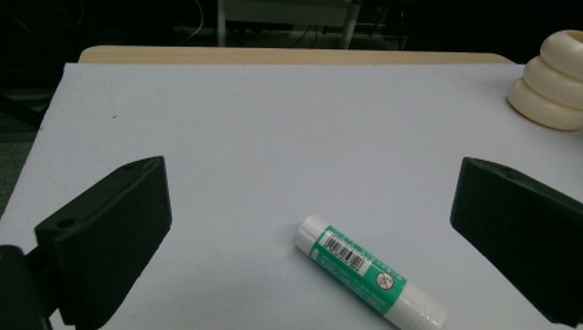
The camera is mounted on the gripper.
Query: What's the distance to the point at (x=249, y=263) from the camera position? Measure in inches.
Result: 7.8 in, roughly.
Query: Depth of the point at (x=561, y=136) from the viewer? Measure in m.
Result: Somewhere near 0.388 m.
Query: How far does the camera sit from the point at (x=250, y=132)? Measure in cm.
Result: Roughly 29.5 cm from the viewpoint.
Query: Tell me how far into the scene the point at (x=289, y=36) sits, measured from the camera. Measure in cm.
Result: Depth: 201.9 cm.
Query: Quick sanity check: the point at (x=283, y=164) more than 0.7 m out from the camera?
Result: nope
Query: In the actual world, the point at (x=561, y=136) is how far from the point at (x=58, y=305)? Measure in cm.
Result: ~52.1 cm
